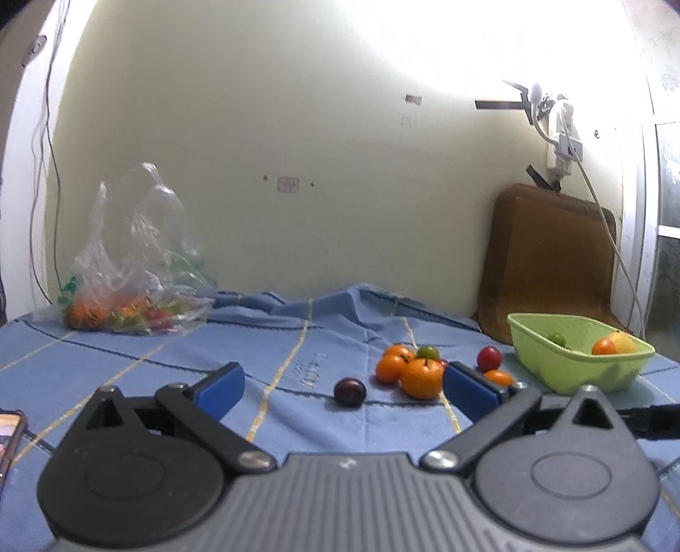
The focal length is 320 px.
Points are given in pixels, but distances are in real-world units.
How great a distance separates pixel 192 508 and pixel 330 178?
49.5 cm

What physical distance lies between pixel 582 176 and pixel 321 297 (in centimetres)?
59.8

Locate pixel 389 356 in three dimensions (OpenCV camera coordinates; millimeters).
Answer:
(40, 62, 301)

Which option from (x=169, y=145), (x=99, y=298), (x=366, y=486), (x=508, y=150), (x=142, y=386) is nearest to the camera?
(x=366, y=486)

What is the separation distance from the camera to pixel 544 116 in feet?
1.534

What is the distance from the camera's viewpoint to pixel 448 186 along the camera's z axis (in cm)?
49.7

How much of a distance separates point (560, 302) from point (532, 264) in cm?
11.4

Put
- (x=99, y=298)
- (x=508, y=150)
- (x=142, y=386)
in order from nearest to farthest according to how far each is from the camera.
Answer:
(x=142, y=386) → (x=99, y=298) → (x=508, y=150)

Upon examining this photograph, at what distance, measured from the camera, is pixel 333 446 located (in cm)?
19.9

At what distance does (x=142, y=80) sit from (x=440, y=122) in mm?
567

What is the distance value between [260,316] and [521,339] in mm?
353

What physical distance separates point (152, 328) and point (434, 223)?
46.2 centimetres

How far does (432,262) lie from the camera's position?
52.5 cm

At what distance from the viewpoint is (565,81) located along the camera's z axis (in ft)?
1.497

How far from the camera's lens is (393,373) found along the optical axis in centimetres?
28.8

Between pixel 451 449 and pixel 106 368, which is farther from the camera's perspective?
pixel 106 368

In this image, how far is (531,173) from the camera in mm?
498

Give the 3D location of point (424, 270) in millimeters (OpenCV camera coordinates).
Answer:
(130, -36, 528)

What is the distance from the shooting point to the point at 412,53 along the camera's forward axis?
0.439 m

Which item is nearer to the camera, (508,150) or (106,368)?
(106,368)

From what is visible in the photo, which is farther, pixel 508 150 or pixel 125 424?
pixel 508 150

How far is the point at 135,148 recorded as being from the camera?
0.438m

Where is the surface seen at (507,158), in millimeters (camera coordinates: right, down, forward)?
(292, -244, 491)
